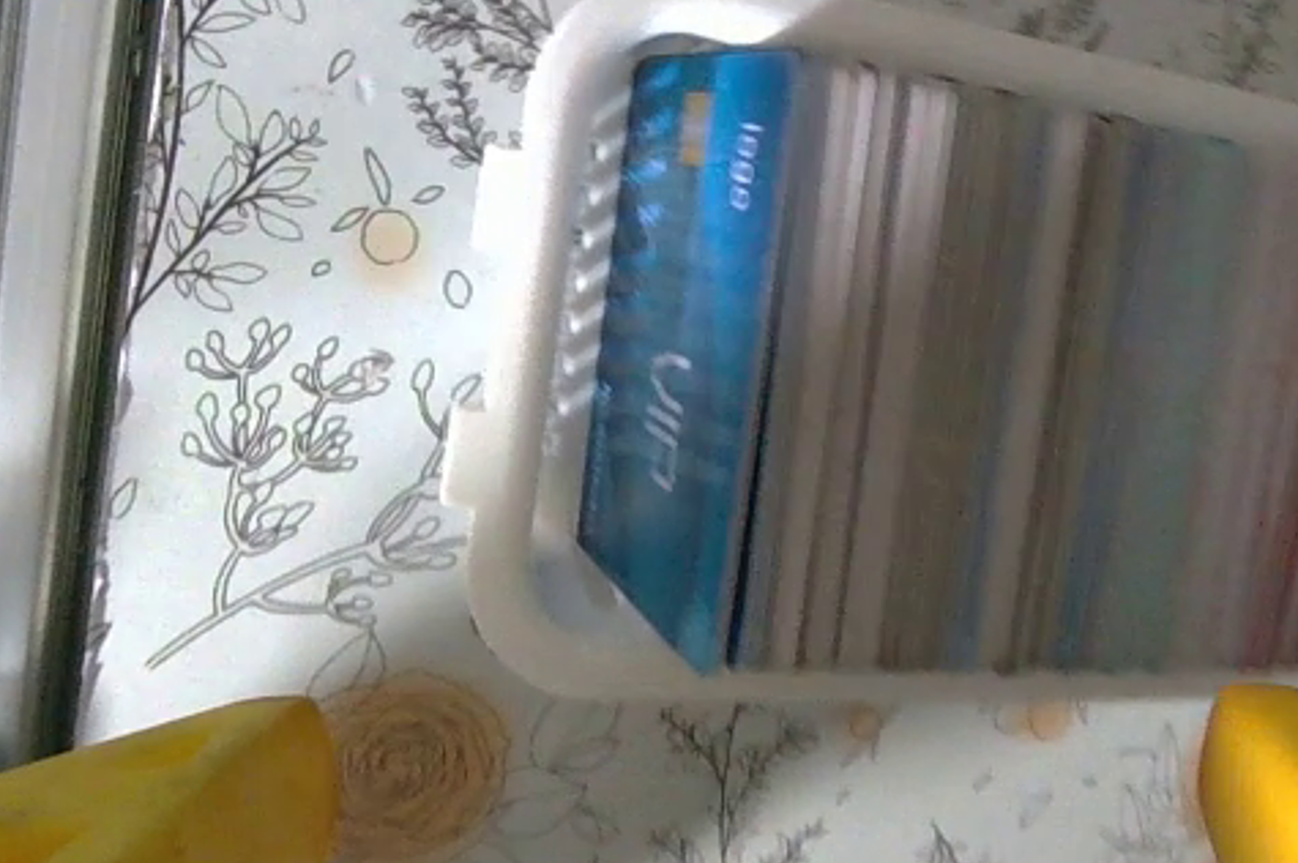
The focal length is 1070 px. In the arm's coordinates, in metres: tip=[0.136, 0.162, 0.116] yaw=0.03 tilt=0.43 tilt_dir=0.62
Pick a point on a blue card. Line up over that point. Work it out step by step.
Blue card: pixel (681, 402)
Going straight down, the gripper lands at: (556, 435)
Error right in the picture ≈ 0.013 m
Error up in the picture ≈ 0.013 m
Picture right, in the arm's axes = (cos(yaw), sin(yaw)) = (cos(0.03), sin(0.03)) = (1.000, 0.030)
Picture up, in the arm's axes = (-sin(yaw), cos(yaw)) = (-0.030, 1.000)
Move = error right × picture right + error up × picture up = 0.013 × (1.000, 0.030) + 0.013 × (-0.030, 1.000) = (0.013, 0.013) m
Target = tip + move = (0.136, 0.162) + (0.013, 0.013) = (0.149, 0.175) m
Length of the move = √(0.013² + 0.013²) = 0.018 m
Lined up before moving (within 0.02 m)? 0.018 < 0.02, so yes
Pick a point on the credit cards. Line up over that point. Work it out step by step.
Credit cards: pixel (1105, 402)
Going straight down, the gripper lands at: (556, 435)
Error right in the picture ≈ 0.071 m
Error up in the picture ≈ 0.011 m
Picture right, in the arm's axes = (cos(yaw), sin(yaw)) = (cos(0.03), sin(0.03)) = (1.000, 0.030)
Picture up, in the arm's axes = (-sin(yaw), cos(yaw)) = (-0.030, 1.000)
Move = error right × picture right + error up × picture up = 0.071 × (1.000, 0.030) + 0.011 × (-0.030, 1.000) = (0.071, 0.013) m
Target = tip + move = (0.136, 0.162) + (0.071, 0.013) = (0.207, 0.175) m
Length of the move = √(0.071² + 0.013²) = 0.072 m
Lined up before moving (within 0.02 m)? 0.072 ≥ 0.02, so no
